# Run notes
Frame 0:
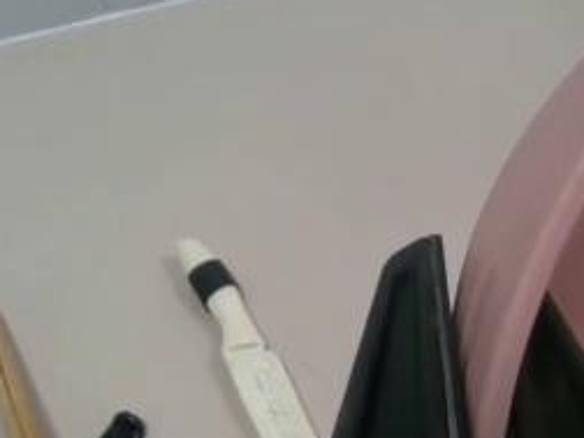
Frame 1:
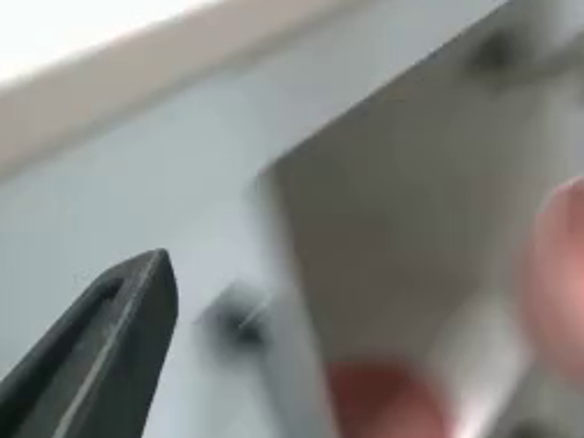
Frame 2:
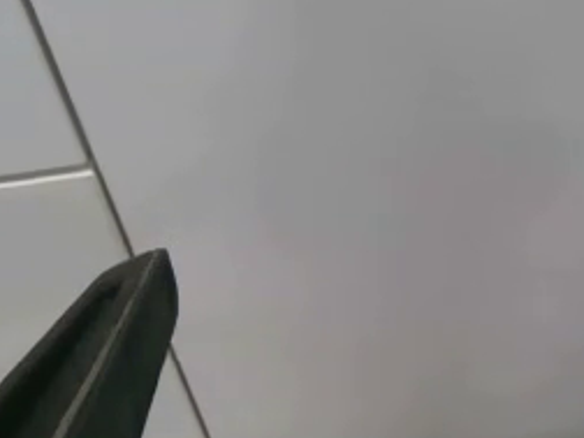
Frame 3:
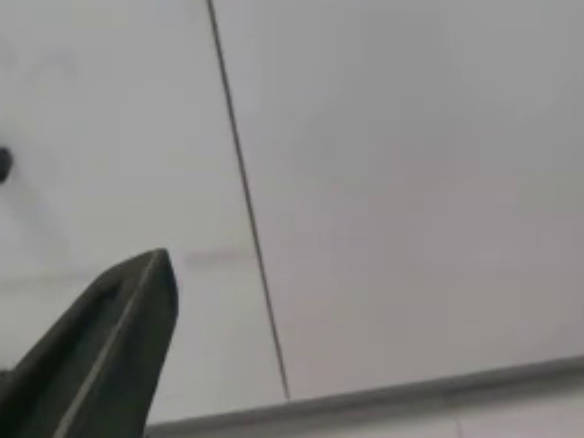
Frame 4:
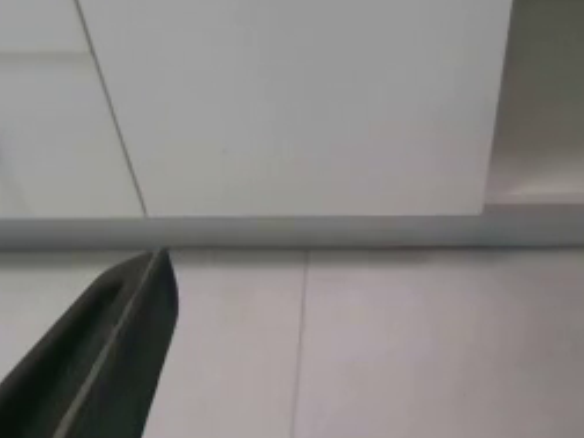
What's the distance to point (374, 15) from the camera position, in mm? I'd say 732mm.
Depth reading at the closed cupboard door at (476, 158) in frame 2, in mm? Roughly 311mm.
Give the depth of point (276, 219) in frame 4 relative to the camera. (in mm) I'd estimate 989mm.
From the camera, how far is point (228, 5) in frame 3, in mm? 444mm or so.
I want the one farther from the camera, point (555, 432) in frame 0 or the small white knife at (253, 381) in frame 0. the small white knife at (253, 381) in frame 0
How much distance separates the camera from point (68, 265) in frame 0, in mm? I'd estimate 508mm.
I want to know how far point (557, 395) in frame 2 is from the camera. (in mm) Looks like 460mm.
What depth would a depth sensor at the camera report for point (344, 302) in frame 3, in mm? Close to 635mm.
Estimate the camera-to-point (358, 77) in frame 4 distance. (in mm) Around 779mm.
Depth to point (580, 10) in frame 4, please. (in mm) Point (580, 10) in frame 4 sits about 1169mm away.
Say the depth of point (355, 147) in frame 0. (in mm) About 605mm.
